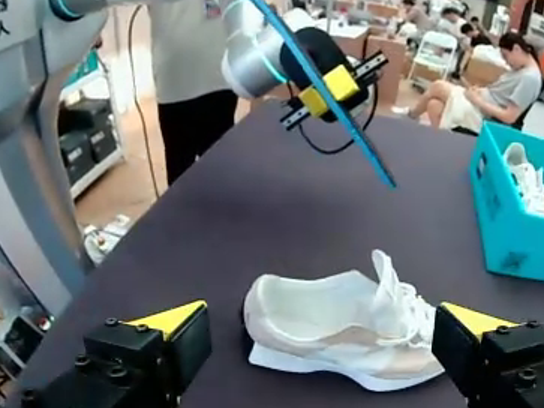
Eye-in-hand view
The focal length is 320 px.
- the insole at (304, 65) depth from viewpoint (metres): 0.22
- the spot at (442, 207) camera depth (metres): 0.58
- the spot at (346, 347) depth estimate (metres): 0.30
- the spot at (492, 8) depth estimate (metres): 4.58
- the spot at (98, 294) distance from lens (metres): 0.44
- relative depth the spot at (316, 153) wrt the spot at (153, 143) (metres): -1.61
